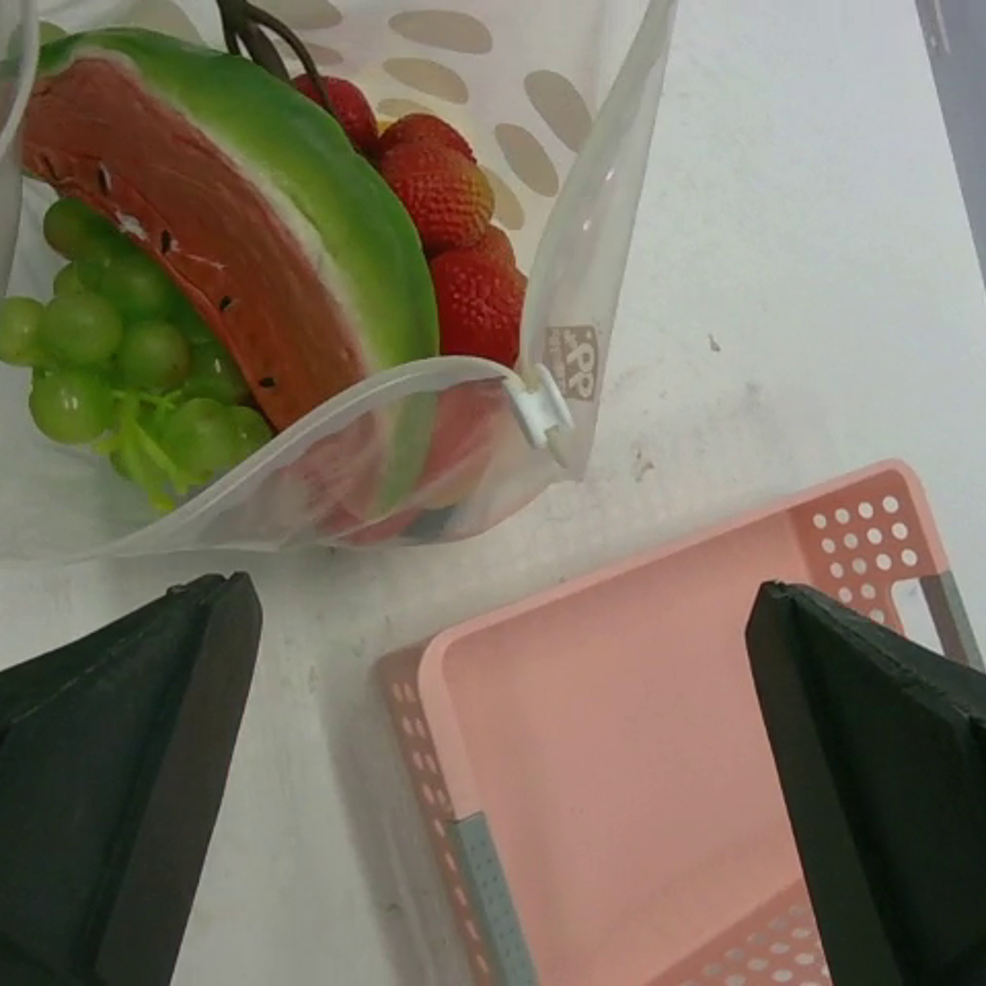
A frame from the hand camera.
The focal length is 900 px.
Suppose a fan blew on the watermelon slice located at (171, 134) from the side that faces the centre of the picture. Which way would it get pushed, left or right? left
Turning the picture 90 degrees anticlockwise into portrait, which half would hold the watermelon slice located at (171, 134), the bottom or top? bottom
